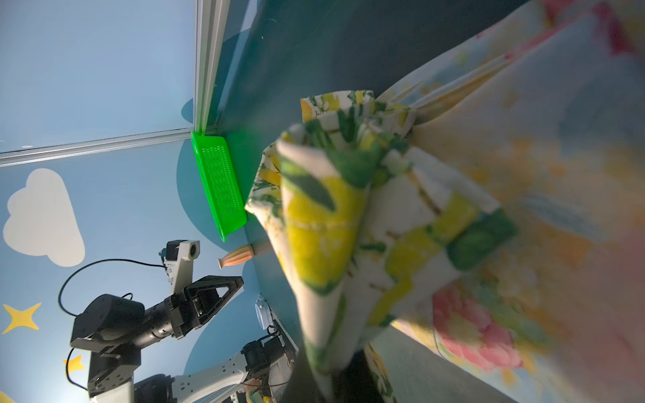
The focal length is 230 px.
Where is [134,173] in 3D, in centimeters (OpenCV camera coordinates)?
(-68.2, -7.2, 82.4)

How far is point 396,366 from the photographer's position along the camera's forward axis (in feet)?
0.819

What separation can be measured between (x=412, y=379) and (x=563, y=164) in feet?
0.780

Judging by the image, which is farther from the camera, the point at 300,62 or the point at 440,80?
the point at 300,62

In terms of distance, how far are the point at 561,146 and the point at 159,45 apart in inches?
22.57

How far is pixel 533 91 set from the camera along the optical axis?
9.6cm

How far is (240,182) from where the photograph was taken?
2.417ft

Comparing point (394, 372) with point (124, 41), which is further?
point (124, 41)

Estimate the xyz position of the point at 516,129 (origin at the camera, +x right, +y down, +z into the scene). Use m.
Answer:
(0.089, -0.028, 0.103)

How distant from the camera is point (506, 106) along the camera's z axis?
4.13 inches

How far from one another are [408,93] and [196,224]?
992 mm

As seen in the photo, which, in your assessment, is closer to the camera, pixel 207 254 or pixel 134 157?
pixel 134 157

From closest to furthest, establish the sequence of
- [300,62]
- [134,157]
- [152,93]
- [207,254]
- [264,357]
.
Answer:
[300,62]
[152,93]
[264,357]
[134,157]
[207,254]

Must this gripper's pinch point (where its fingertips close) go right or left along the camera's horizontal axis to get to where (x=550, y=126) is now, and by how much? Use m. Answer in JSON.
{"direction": "right", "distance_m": 0.089}

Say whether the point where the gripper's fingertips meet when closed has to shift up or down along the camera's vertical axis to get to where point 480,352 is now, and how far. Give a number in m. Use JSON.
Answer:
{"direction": "down", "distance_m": 0.035}

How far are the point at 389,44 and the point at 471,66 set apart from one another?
0.061m

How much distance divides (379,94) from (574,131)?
0.114m

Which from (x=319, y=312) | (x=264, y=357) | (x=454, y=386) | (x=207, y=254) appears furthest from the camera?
(x=207, y=254)

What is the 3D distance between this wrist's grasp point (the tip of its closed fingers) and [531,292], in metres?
0.096

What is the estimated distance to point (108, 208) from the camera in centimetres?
79.0

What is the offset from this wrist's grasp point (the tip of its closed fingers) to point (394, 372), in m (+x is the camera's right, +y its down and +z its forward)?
(0.079, 0.139, 0.163)

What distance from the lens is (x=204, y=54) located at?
1.109 feet

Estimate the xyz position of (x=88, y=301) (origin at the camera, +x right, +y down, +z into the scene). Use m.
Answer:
(-0.788, 0.337, 0.764)

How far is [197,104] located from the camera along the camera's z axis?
1.707 ft

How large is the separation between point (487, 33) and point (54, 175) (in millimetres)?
1108

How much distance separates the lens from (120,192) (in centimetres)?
80.5

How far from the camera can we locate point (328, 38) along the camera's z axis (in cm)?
20.6
